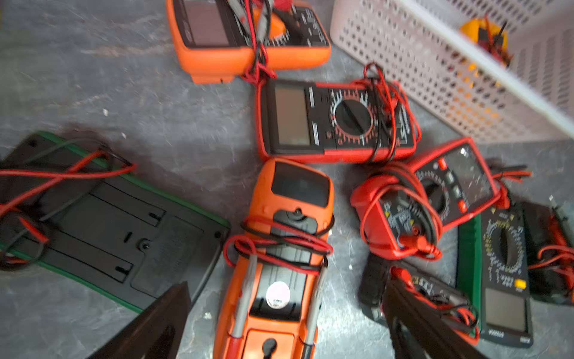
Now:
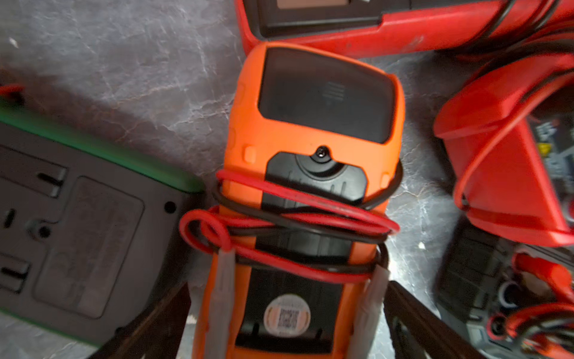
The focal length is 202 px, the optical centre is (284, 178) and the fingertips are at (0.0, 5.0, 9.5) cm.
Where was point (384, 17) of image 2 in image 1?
[325, 151]
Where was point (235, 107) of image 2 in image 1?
[258, 187]
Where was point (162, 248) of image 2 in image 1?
[211, 258]
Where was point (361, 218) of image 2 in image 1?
[315, 242]
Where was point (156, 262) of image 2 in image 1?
[206, 266]
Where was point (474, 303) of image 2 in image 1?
[374, 295]
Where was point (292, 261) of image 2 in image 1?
[283, 261]
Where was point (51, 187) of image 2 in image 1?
[154, 220]
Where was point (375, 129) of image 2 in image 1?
[321, 201]
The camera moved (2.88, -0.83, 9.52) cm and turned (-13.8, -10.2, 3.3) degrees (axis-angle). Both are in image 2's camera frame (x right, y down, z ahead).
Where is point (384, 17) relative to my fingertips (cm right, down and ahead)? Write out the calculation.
In image 1: (325, 151)
Lens distortion: small
Without the rotation = (325, 151) rotated by (13.8, 10.2, -3.3) degrees = (365, 92)
Shift in y = 92 - 17 = 75 px
Pixels from centre = 92 - 178 = -86 px
Depth = (focal length * move down - pixels from centre * move ahead) / shift = (202 * (-0.83) - (-86) * 9.52) / 75 = (-167.66 - (-818.72)) / 75 = 651.06 / 75 = 8.7 cm
Right of the camera ~ 4.3 cm
Down from the camera ~ -6.5 cm
From the fingertips = (right, down, depth) - fingertips = (4.3, -6.5, 8.7) - (0.0, 5.0, 9.5) = (4.3, -11.5, -0.8) cm
Between the fingers? no
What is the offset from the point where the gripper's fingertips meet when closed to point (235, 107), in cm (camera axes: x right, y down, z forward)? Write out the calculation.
In image 1: (258, 187)
Lens distortion: small
Without the rotation = (258, 187) rotated by (13.8, 10.2, -3.3) degrees = (293, 138)
Shift in x = 293 - 235 = 58 px
Pixels from centre = 293 - 284 = 9 px
Depth = (focal length * move right - pixels from centre * move ahead) / shift = (202 * 2.88 - 9 * 9.52) / 58 = (581.76 - 85.68) / 58 = 496.08 / 58 = 8.6 cm
Right of the camera ~ -2.1 cm
Down from the camera ~ -2.8 cm
From the fingertips = (right, down, depth) - fingertips = (-2.1, -2.8, 8.6) - (0.0, 5.0, 9.5) = (-2.1, -7.8, -0.9) cm
Between the fingers? no
